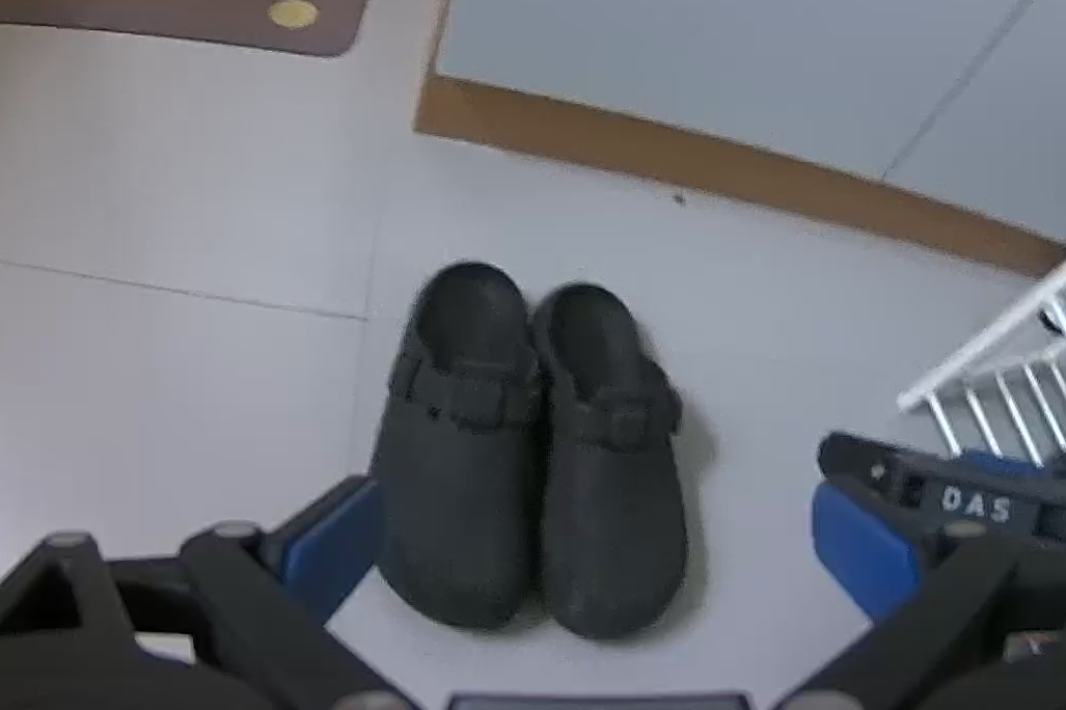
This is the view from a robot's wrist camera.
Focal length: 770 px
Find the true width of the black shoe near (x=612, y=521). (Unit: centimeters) 9.4 cm
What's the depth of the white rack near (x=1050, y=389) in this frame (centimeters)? 86.1 cm
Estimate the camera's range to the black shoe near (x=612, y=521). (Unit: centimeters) 51.9 cm
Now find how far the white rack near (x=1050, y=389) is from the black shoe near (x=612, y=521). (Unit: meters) 0.669 m
